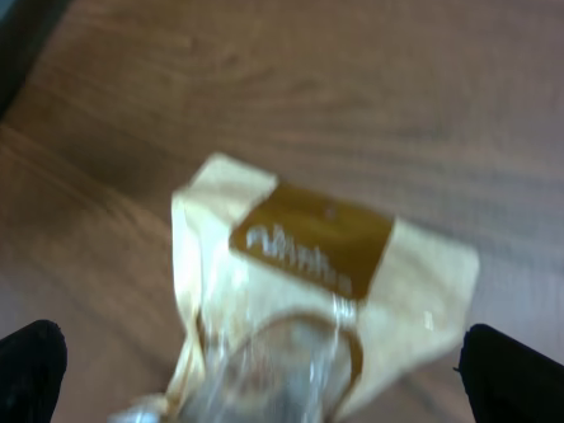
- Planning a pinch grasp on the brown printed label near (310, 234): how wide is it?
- 0.069 m
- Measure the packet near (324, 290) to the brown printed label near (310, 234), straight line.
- 0.030 m
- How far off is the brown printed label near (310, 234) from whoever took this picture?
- 0.209 m
